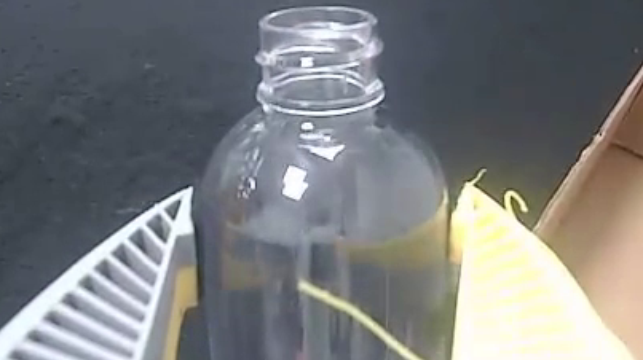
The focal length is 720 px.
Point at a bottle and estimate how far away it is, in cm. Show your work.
Location: (315, 191)
Edge pixels: (199, 253), (445, 248)
Size in pixels = √((445 - 199)² + (253 - 248)²) = 246 px
True size ≈ 4.0 cm
Distance from the camera = focal length · true size / size in pixels = 720 · 4.0 / 246 = 11.7 cm
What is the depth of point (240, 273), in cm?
11.4
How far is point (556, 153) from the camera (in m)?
0.303
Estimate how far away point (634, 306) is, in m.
0.247
